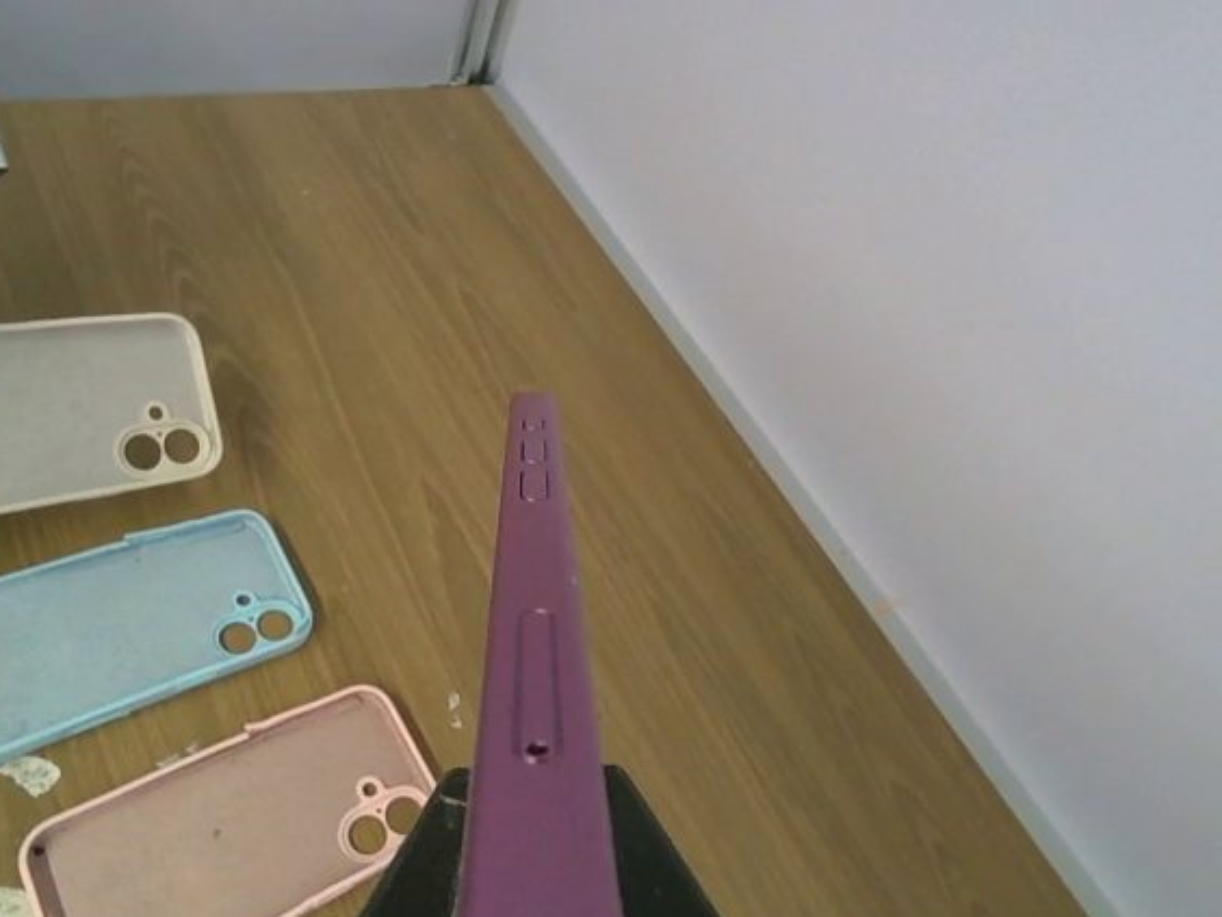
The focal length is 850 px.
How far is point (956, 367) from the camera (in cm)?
45.1
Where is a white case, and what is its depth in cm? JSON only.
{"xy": [48, 406], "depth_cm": 35.5}
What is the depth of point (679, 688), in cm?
43.7
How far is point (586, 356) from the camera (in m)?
0.55
